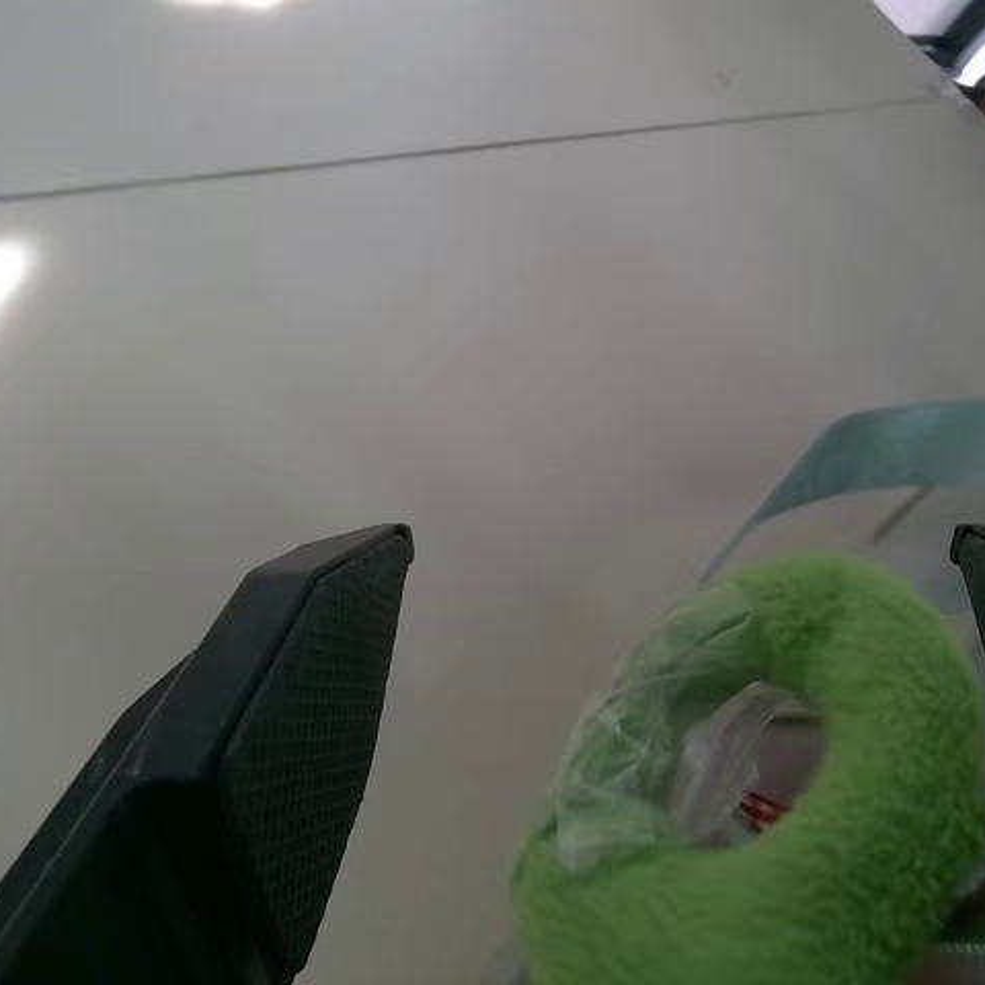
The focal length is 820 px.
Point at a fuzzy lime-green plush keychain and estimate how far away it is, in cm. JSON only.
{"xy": [842, 893], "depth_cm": 9.7}
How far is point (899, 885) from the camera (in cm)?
9.8
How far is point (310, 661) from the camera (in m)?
0.072
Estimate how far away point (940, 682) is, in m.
0.108
